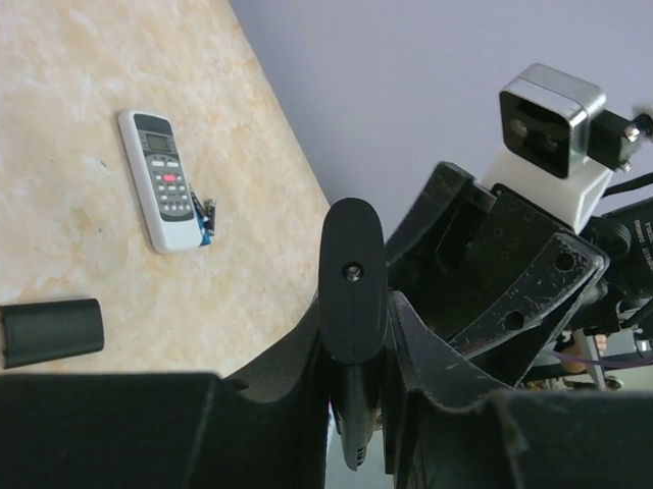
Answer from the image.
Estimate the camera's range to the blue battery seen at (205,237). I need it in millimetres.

approx. 465 mm

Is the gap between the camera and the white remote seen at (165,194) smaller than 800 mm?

yes

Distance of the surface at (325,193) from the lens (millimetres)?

approx. 851 mm

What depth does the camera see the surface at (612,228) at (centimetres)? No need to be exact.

approx. 24 cm

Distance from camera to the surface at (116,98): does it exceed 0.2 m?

yes

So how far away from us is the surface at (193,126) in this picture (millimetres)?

approx. 509 mm

